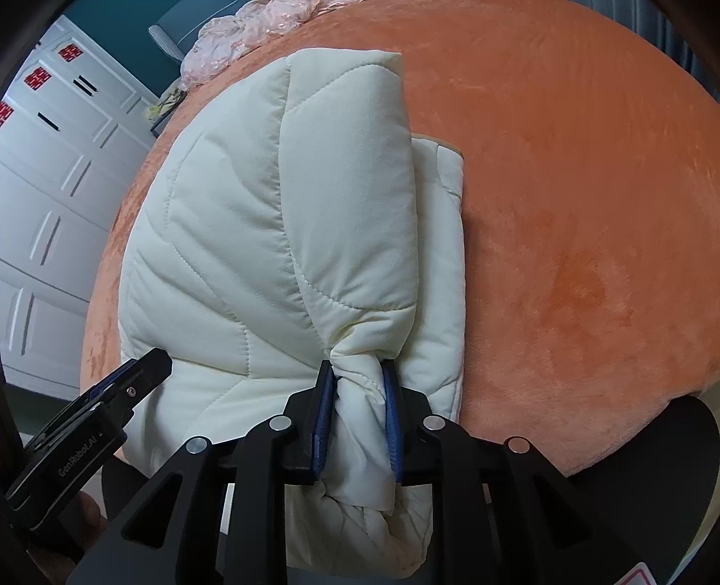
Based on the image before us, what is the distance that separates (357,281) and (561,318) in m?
0.124

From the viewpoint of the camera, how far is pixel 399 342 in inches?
4.20

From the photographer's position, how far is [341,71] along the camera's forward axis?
0.253ft

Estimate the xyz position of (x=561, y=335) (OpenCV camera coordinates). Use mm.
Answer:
(115, 19, 131)

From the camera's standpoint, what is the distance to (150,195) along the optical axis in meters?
0.127

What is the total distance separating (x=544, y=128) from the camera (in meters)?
0.175

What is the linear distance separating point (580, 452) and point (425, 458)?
12.0cm

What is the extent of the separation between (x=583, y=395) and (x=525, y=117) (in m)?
0.239

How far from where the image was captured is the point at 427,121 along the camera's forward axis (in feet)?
0.739

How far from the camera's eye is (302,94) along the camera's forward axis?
0.087 meters

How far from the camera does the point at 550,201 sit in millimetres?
156

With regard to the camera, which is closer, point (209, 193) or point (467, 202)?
point (209, 193)

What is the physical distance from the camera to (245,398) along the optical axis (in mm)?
116

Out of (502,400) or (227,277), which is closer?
(227,277)

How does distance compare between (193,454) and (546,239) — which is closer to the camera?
(193,454)

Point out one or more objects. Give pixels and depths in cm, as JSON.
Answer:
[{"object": "bare bed", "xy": [585, 224], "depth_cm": 14.0}, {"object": "coat", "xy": [252, 224], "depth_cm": 10.4}]

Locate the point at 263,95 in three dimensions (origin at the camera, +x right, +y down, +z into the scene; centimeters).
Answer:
(-4.3, -9.2, 9.3)

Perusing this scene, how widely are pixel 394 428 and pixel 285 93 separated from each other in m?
0.134
